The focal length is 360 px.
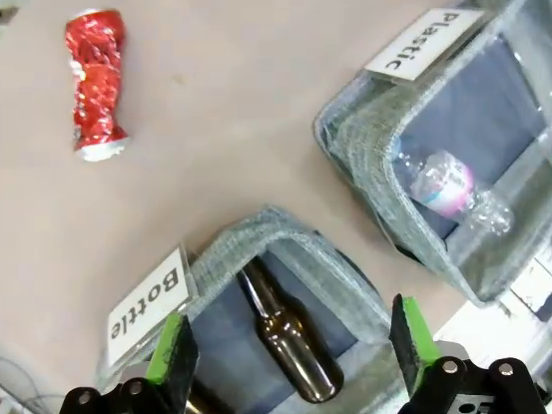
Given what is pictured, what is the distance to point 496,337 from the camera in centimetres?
60.1

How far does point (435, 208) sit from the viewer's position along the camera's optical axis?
31.3cm

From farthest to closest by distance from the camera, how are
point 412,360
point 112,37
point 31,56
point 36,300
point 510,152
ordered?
point 510,152 → point 36,300 → point 31,56 → point 112,37 → point 412,360

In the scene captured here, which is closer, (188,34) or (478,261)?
(188,34)

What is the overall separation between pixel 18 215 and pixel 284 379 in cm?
34.4

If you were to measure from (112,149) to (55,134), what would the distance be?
3.25 inches

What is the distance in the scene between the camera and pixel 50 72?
28.1 centimetres

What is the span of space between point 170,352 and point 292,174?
0.795 feet

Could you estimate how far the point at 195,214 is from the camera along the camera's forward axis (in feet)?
1.088

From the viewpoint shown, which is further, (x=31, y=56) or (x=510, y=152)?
(x=510, y=152)

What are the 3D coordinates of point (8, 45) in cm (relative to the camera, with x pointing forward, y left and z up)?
(26.6, 26.7, 16.6)

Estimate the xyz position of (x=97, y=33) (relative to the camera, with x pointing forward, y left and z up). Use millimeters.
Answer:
(244, 143, 141)

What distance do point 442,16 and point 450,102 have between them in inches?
3.55

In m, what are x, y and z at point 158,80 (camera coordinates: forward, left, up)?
(0.300, 0.105, 0.114)

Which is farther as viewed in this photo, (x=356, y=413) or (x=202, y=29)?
(x=356, y=413)

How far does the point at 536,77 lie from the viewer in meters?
0.326

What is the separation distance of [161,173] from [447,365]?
11.24 inches

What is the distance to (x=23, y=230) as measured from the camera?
308 millimetres

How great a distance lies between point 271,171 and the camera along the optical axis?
33.3 cm

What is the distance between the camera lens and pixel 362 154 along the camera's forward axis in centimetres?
25.3

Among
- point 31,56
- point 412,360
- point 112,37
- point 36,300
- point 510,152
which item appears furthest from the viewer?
point 510,152

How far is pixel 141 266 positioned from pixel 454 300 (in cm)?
36.1

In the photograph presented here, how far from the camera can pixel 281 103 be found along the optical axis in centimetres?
32.0
